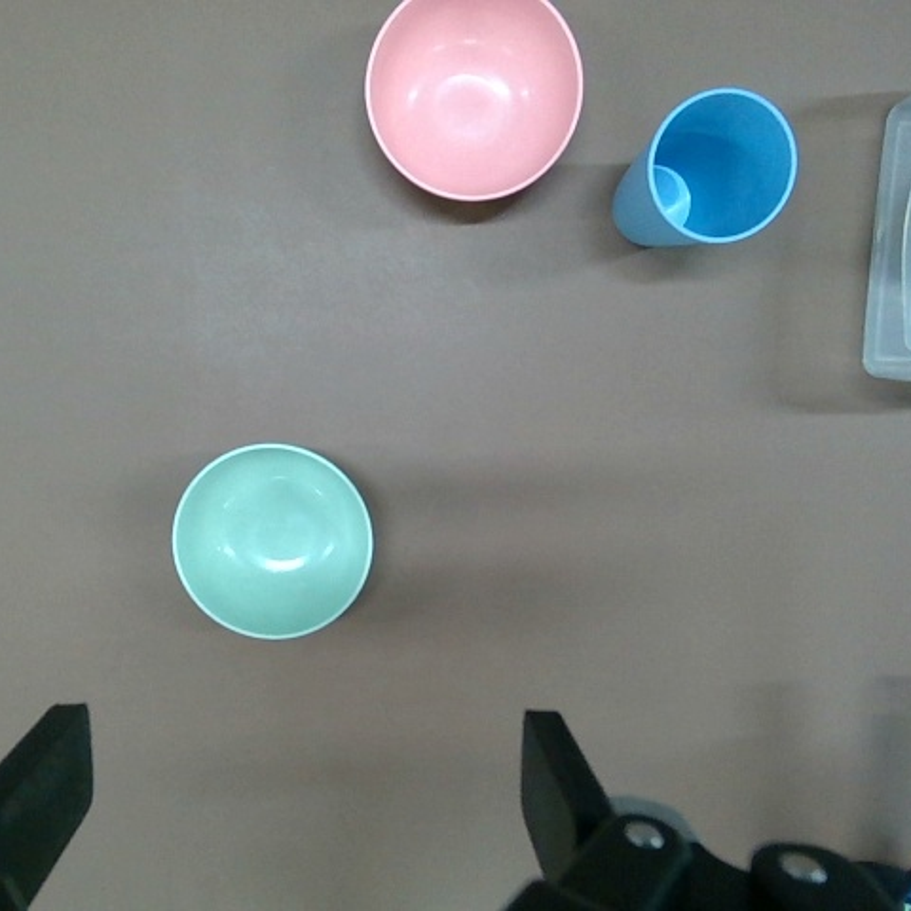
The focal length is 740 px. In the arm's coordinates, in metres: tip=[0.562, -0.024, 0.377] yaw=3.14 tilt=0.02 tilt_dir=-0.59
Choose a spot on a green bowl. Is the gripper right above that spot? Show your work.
Green bowl: pixel (270, 530)
Where the gripper would land: (351, 494)
Offset right in the picture ≈ -0.061 m
Offset up in the picture ≈ -0.031 m
Picture right, in the arm's axes = (cos(yaw), sin(yaw)) = (cos(3.14), sin(3.14)) = (-1.000, 0.002)
Picture up, in the arm's axes = (-sin(yaw), cos(yaw)) = (-0.002, -1.000)
Move = offset right · picture right + offset up · picture up = -0.061 · (-1.000, 0.002) + (-0.031) · (-0.002, -1.000) = (0.061, 0.031) m
New position = tip + move = (0.562, -0.024) + (0.061, 0.031) = (0.623, 0.007) m
Distance to move = √(0.061² + 0.031²) = 0.068 m
Lined up (within 0.02 m)? 0.068 ≥ 0.02, so no
